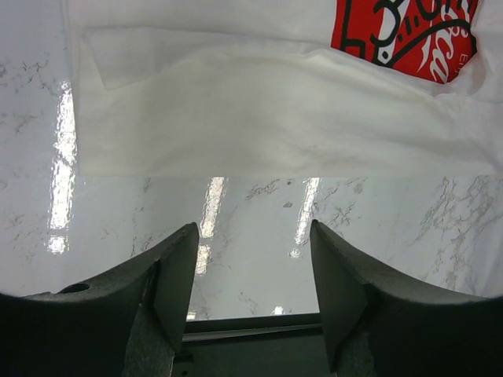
To centre the red graphic in the photo, should the camera be panned right or left?
1: right
2: left
1
To tow the red graphic toward the nearer side edge of the picture, do you pull it right?
1: yes
2: no
1
